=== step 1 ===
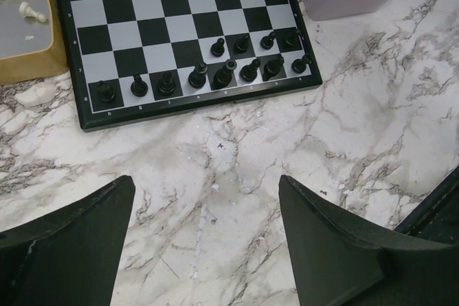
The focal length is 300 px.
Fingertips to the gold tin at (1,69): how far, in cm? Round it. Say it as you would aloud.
twenty-five centimetres
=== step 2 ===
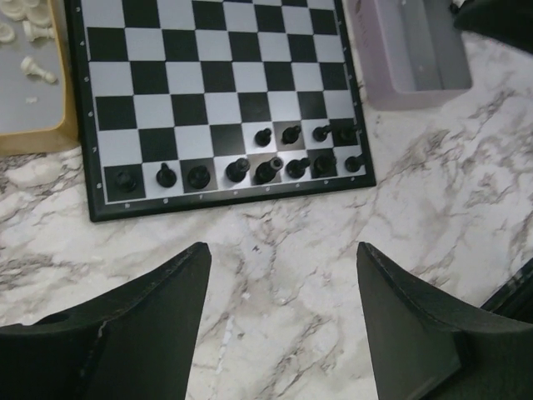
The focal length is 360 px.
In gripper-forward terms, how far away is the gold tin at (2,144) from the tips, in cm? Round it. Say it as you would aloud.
thirteen centimetres
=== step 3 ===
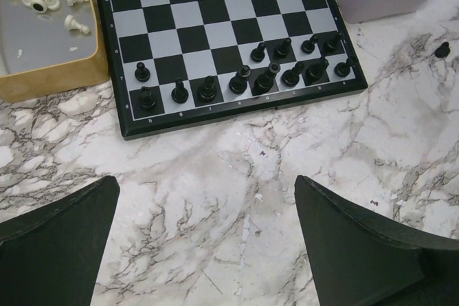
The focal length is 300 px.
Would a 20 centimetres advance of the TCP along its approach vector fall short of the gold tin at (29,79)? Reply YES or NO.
NO
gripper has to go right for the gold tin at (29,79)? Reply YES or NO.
NO
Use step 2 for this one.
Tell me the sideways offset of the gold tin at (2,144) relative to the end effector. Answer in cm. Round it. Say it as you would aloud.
left by twenty-two centimetres
